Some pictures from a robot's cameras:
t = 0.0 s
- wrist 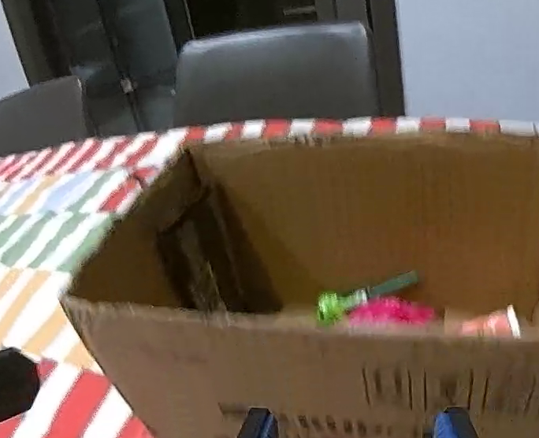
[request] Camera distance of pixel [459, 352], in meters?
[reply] 0.136
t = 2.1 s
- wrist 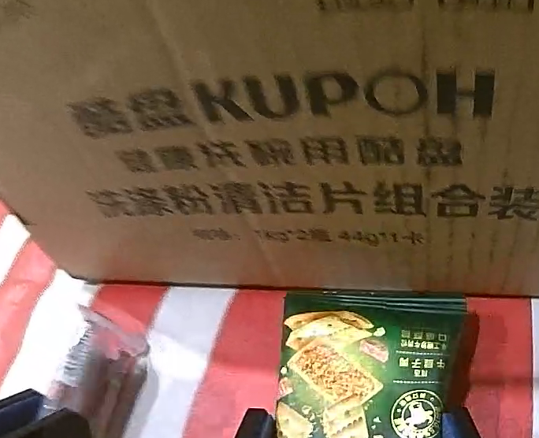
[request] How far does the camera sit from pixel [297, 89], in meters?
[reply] 0.100
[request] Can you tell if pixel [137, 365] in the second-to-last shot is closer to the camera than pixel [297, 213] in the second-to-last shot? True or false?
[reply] true
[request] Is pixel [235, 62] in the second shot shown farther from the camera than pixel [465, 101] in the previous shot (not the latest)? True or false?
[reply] false
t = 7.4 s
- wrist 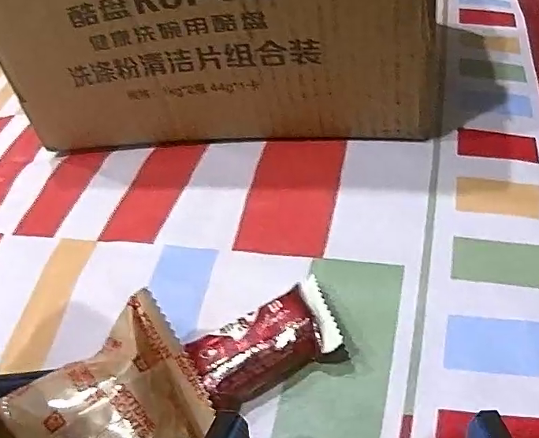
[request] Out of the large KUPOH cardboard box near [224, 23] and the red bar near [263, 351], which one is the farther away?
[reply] large KUPOH cardboard box
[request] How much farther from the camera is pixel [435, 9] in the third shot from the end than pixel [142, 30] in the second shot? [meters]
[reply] 1.086
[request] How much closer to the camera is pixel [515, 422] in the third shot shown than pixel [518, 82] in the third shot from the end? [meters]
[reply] 1.063
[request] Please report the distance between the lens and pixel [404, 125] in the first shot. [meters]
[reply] 0.598
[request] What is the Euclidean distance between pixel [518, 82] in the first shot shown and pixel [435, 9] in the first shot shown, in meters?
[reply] 0.310
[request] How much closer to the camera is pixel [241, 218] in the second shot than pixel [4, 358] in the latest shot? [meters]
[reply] 0.056
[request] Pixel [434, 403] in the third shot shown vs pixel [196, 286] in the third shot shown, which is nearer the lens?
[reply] pixel [434, 403] in the third shot shown
